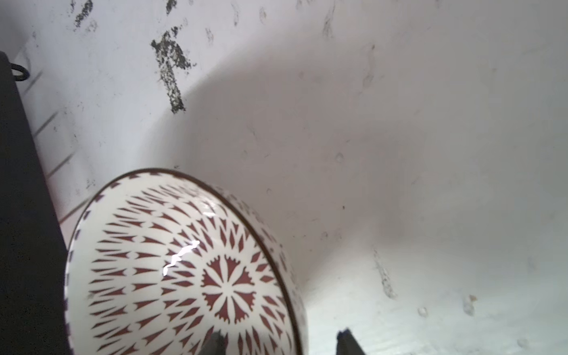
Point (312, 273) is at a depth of 0.135 m.
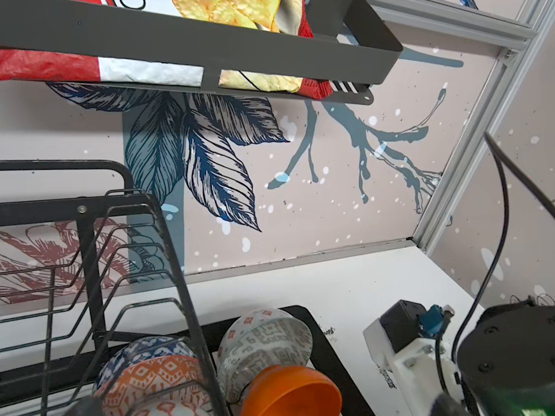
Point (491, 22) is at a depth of 0.539 m.
